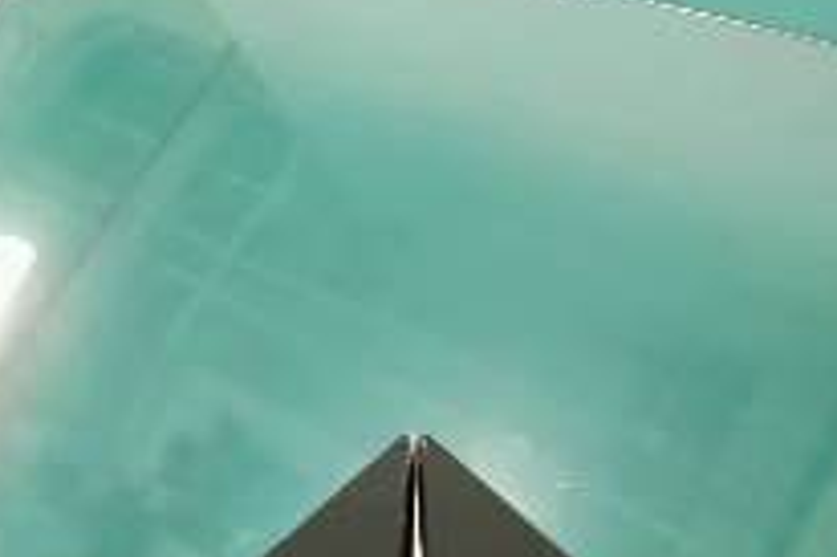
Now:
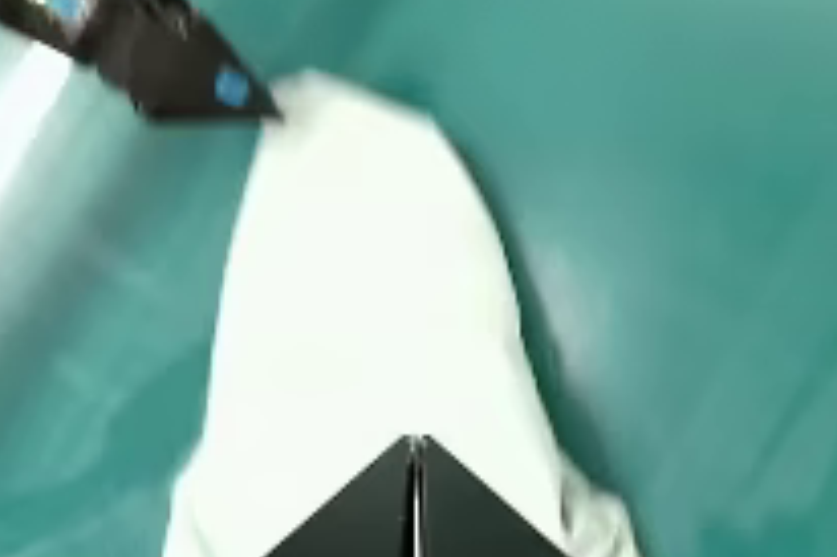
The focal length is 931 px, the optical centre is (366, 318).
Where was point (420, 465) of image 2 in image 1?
on the gripper
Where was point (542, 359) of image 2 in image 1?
hidden
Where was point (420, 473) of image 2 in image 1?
on the gripper
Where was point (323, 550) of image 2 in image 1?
on the gripper
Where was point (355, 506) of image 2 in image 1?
on the gripper
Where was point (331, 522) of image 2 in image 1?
on the gripper
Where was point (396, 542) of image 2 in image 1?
on the gripper
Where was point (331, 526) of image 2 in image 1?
on the gripper
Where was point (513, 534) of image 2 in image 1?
on the gripper
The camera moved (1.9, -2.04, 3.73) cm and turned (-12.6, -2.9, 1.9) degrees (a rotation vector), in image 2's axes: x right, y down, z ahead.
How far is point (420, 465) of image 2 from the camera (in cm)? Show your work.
Match in image 1: it moves with the camera, so can't triangulate
Depth ≈ 15.0 cm
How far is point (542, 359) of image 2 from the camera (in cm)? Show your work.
Match in image 1: hidden, so can't triangulate
Depth ≈ 46.2 cm
